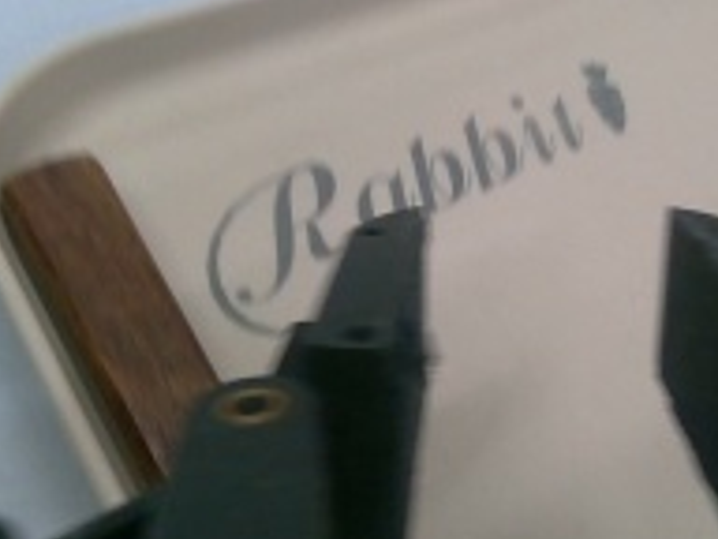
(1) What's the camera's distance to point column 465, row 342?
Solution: 142 mm
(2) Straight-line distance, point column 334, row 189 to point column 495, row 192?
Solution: 32 mm
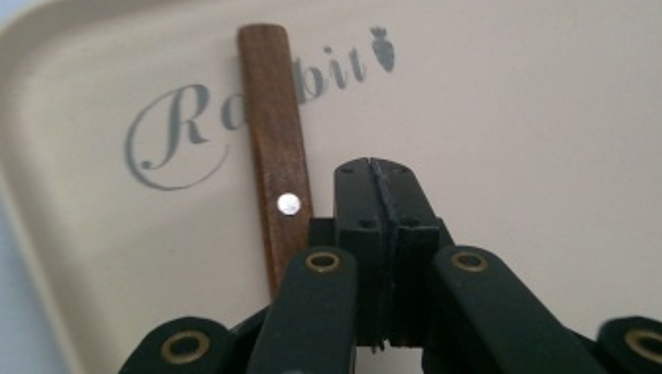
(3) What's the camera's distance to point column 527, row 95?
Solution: 167 mm
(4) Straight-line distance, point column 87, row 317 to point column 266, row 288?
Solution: 45 mm
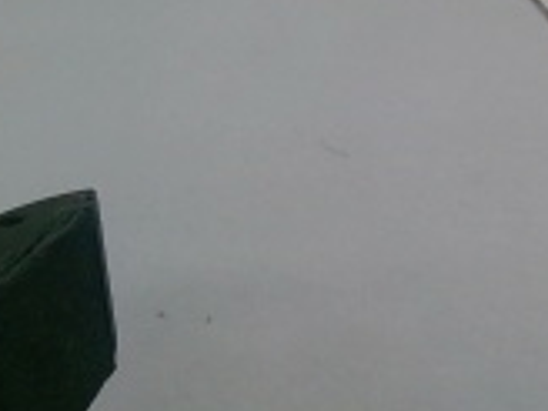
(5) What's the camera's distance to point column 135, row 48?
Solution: 232 mm
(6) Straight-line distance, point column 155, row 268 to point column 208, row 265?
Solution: 12 mm
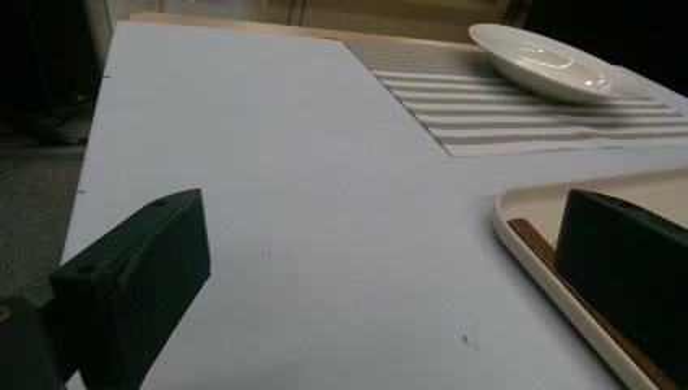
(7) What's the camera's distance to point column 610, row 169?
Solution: 315 mm
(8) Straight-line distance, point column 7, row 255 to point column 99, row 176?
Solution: 915 mm
